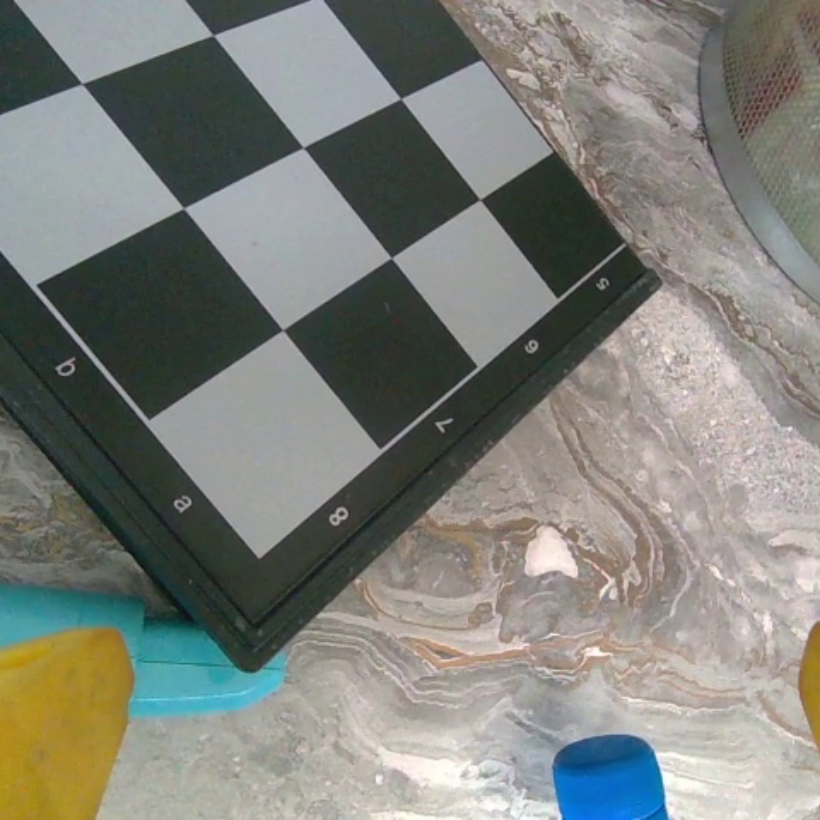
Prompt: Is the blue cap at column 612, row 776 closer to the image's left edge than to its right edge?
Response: no

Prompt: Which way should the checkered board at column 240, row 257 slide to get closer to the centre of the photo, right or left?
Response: right

